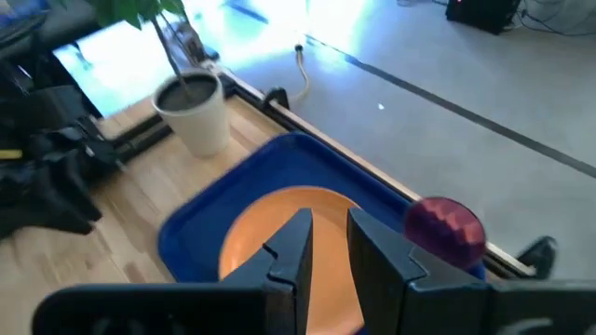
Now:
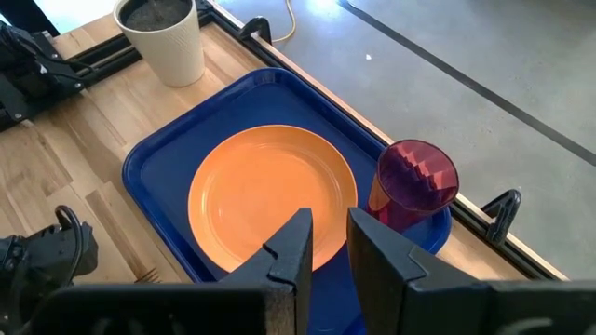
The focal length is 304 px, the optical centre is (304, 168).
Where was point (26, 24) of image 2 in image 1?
[75, 111]
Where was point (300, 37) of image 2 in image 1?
[314, 95]
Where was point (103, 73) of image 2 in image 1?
[140, 148]
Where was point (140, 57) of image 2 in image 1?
[172, 131]
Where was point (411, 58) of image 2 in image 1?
[422, 104]
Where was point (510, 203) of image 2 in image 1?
[547, 251]
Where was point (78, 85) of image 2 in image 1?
[118, 161]
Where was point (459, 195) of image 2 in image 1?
[490, 245]
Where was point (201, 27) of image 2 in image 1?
[226, 101]
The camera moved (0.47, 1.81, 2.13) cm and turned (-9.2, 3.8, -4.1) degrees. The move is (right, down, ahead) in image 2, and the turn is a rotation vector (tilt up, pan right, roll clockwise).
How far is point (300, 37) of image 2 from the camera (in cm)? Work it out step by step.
In image 1: (314, 95)
Lens distortion: small
Corrected for the turn = (314, 95) rotated by (9.2, -3.8, 4.1) degrees = (301, 41)
Parallax in y = 41 - 37 = 4 px, too small to triangulate
Estimated depth: about 203.1 cm
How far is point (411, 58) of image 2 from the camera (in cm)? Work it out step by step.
In image 1: (422, 104)
Lens distortion: small
Corrected for the turn = (422, 104) rotated by (9.2, -3.8, 4.1) degrees = (410, 61)
Parallax in y = 61 - 58 = 3 px, too small to triangulate
Estimated depth: about 195.6 cm
